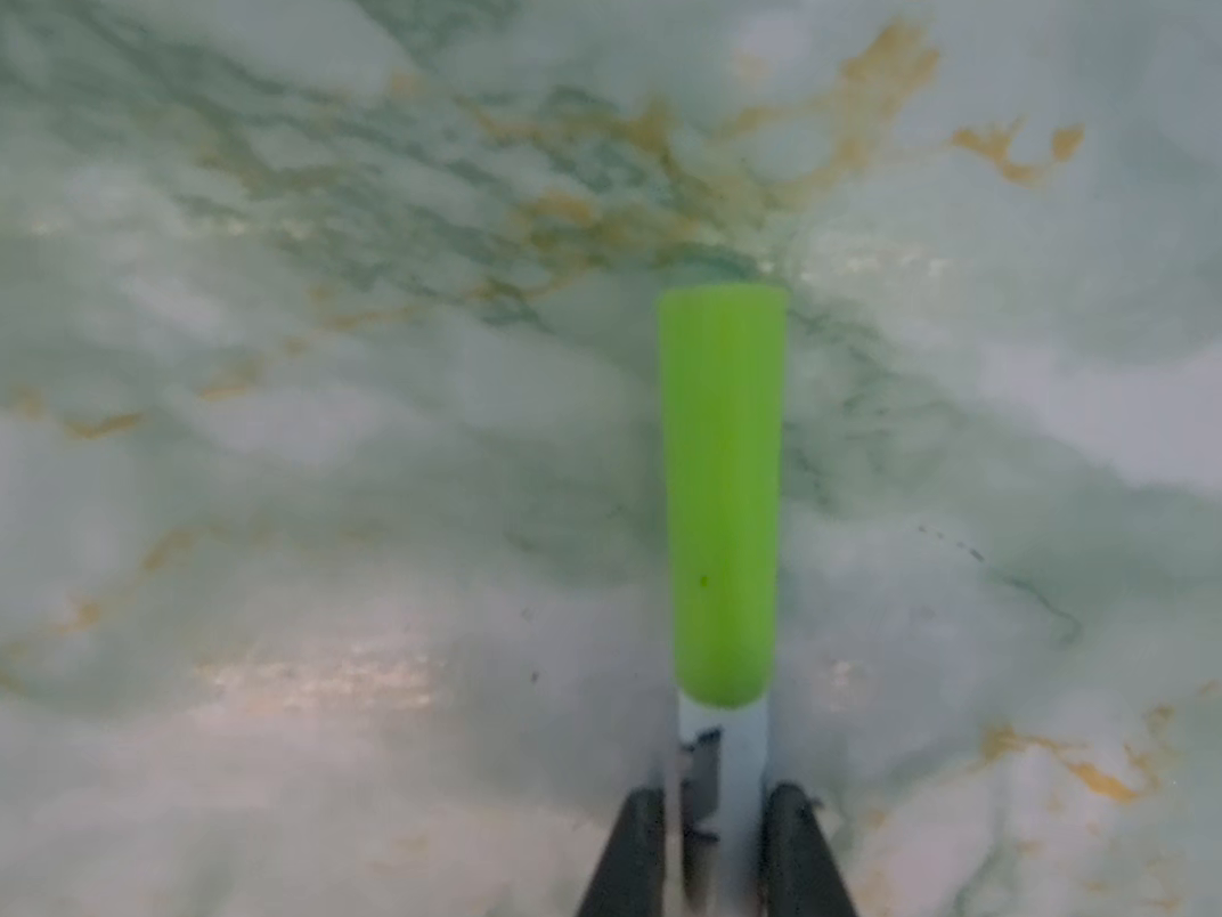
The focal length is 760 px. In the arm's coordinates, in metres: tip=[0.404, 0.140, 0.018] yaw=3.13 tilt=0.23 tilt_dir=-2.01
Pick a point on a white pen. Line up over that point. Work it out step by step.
White pen: at (719, 760)
Where the gripper would land: (700, 829)
Error right in the picture ~ 0.002 m
Error up in the picture ~ 0.016 m
Picture right, in the arm's axes = (cos(yaw), sin(yaw)) = (cos(3.13), sin(3.13)) = (-1.000, 0.012)
Picture up, in the arm's axes = (-sin(yaw), cos(yaw)) = (-0.012, -1.000)
Move = error right * picture right + error up * picture up = 0.002 * (-1.000, 0.012) + 0.016 * (-0.012, -1.000) = (-0.002, -0.016) m
Target = tip + move = (0.404, 0.140) + (-0.002, -0.016) = (0.402, 0.124) m
Length of the move = sqrt((-0.002)**2 + (-0.016)**2) = 0.016 m
Lined up before the move (within 0.02 m)? 0.016 < 0.02, so yes
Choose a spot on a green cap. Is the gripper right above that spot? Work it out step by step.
Green cap: at (719, 500)
Where the gripper would land: (700, 829)
Error right in the picture ~ 0.001 m
Error up in the picture ~ 0.044 m
Picture right, in the arm's axes = (cos(yaw), sin(yaw)) = (cos(3.13), sin(3.13)) = (-1.000, 0.012)
Picture up, in the arm's axes = (-sin(yaw), cos(yaw)) = (-0.012, -1.000)
Move = error right * picture right + error up * picture up = 0.001 * (-1.000, 0.012) + 0.044 * (-0.012, -1.000) = (-0.002, -0.044) m
Target = tip + move = (0.404, 0.140) + (-0.002, -0.044) = (0.402, 0.096) m
Length of the move = sqrt((-0.002)**2 + (-0.044)**2) = 0.044 m
Lined up (within 0.02 m)? 0.044 >= 0.02, so no
